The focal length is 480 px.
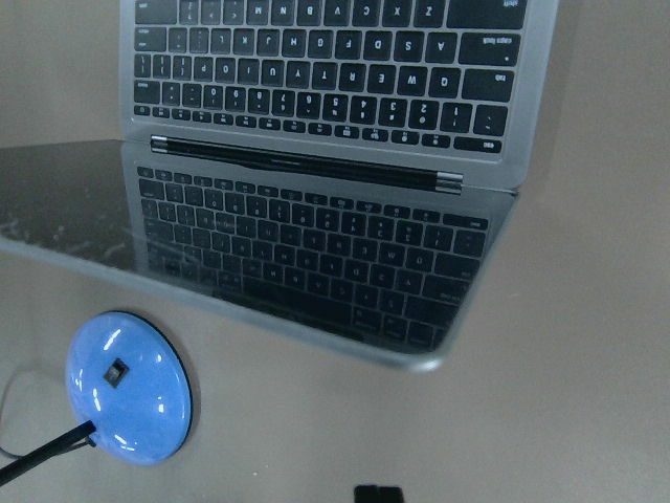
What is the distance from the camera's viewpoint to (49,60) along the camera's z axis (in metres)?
0.415

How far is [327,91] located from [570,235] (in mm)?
169

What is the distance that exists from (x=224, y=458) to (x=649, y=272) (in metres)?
0.345

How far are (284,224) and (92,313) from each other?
1.035 ft

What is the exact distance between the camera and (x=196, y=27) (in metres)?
0.339

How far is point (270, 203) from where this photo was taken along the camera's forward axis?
25.4 cm

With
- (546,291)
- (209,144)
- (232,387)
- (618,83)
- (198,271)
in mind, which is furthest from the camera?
(232,387)

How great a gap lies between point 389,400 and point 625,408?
143 mm

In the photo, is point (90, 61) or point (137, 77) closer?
point (137, 77)

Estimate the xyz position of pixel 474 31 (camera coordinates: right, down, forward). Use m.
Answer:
(0.076, -0.120, 0.267)

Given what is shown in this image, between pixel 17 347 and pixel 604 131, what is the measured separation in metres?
0.562

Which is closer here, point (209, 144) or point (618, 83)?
point (618, 83)

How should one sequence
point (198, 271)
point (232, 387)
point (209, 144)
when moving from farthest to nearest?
point (232, 387) > point (209, 144) > point (198, 271)

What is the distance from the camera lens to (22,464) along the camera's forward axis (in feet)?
1.179

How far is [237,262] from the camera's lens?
17.3cm

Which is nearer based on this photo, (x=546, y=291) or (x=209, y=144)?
(x=546, y=291)

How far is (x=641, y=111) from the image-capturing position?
0.249 metres

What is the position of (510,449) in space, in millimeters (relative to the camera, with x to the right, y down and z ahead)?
(111, 127, 308)

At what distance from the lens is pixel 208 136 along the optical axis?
35.0 cm

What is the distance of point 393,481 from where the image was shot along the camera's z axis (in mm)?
347

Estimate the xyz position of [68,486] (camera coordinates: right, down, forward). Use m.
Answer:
(-0.283, 0.250, 0.509)

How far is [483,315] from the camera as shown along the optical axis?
301mm

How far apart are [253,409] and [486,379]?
0.611ft
